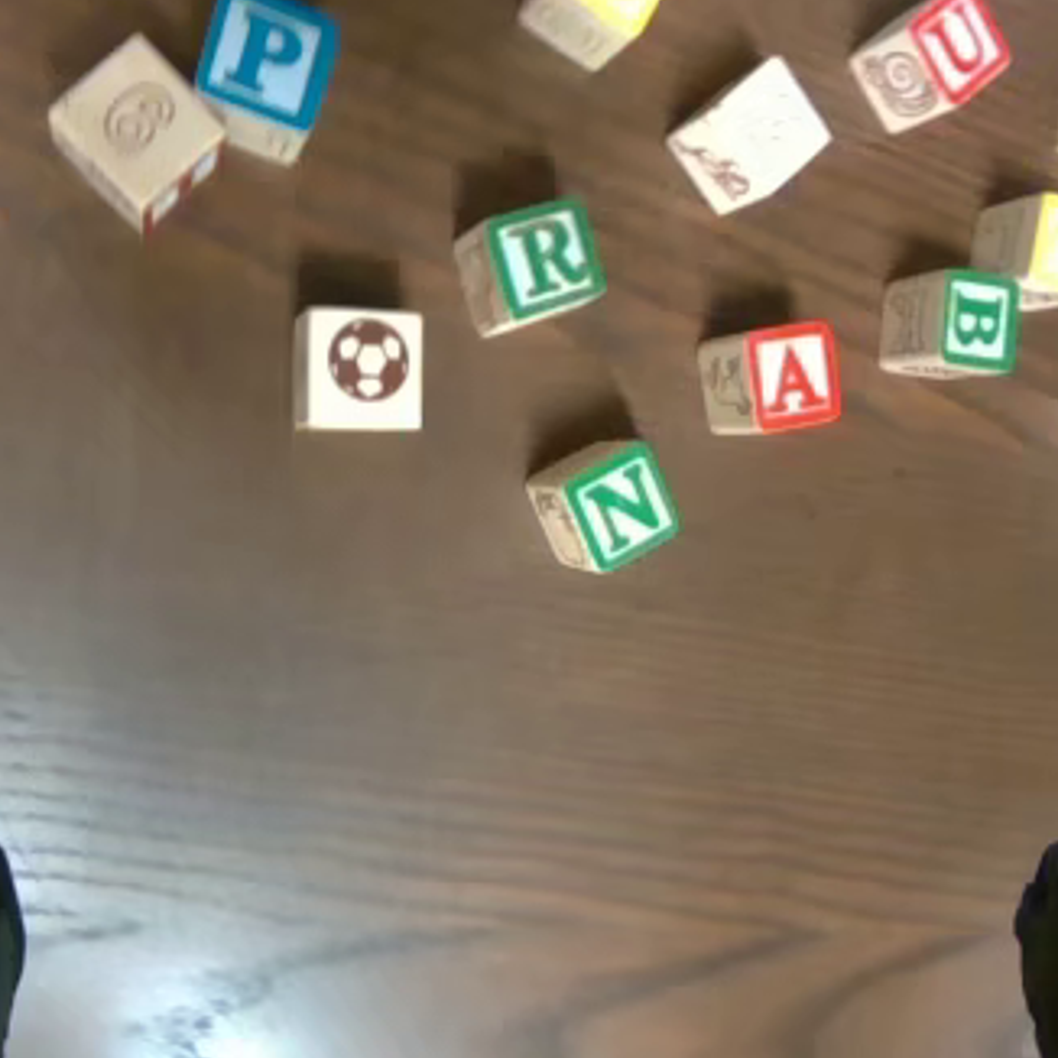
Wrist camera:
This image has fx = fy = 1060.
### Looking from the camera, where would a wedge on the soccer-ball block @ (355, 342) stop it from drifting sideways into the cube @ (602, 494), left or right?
right

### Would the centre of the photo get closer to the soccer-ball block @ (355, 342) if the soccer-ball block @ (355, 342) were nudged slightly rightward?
yes

